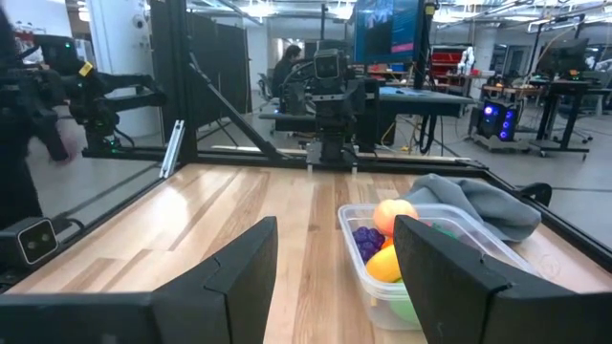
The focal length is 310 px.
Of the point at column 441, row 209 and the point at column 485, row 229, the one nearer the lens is the point at column 485, row 229.
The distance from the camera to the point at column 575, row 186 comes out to 309.2 centimeters.
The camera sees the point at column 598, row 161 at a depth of 396.4 centimeters.
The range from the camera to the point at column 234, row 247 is 8.0 centimeters.
